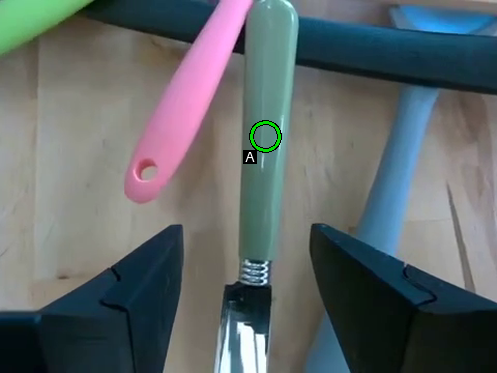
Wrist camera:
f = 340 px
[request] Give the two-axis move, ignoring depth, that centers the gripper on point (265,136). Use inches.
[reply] 0.2 in right, 1.2 in up
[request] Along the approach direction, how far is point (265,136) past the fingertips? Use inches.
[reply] 1.0 in
